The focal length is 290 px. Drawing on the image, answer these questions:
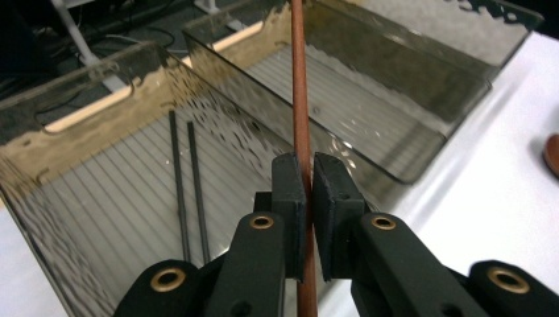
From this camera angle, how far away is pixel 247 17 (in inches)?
13.30

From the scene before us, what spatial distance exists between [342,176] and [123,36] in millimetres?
1777

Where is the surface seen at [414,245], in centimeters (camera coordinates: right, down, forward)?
(3.0, 1.9, 6.2)

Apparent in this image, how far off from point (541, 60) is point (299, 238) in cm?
52.5

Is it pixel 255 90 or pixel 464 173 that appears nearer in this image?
pixel 255 90

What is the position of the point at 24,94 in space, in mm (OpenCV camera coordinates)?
(-199, -50, 222)

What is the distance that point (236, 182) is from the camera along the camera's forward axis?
0.875ft

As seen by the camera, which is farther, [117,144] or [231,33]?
[231,33]

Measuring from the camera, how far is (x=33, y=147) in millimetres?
244

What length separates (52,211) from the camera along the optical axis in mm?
232

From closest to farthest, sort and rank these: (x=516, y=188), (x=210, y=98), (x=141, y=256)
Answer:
(x=141, y=256) < (x=210, y=98) < (x=516, y=188)

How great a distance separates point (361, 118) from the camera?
1.062 feet

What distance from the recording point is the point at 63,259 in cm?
17.7

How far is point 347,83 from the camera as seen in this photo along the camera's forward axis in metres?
0.36

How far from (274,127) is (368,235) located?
7.88 inches

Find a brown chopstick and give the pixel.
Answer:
(299,99)

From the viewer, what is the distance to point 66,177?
0.862 ft

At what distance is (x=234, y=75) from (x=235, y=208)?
0.12 metres
